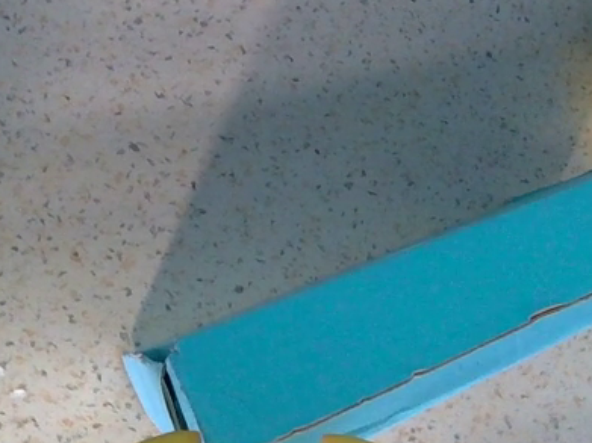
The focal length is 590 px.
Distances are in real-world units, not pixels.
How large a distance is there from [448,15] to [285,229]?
146 millimetres

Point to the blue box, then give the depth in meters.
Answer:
(450, 313), 0.120 meters

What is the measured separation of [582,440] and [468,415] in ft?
0.210

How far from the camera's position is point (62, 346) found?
221mm

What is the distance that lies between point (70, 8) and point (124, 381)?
159 mm

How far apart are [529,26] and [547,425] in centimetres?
20.7

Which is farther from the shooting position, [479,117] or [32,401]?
[479,117]

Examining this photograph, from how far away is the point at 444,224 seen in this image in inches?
11.30

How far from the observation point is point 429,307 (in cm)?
12.0

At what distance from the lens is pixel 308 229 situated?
0.264 meters

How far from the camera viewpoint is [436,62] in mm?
305

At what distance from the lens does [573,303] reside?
128mm

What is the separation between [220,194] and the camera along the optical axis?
10.00 inches

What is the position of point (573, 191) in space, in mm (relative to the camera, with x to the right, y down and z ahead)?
(66, -7, 145)

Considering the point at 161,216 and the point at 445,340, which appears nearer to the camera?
the point at 445,340

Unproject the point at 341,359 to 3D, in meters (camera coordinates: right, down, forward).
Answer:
(0.008, 0.026, 0.109)

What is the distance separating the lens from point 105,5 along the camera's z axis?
254mm

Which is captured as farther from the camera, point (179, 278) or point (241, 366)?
point (179, 278)
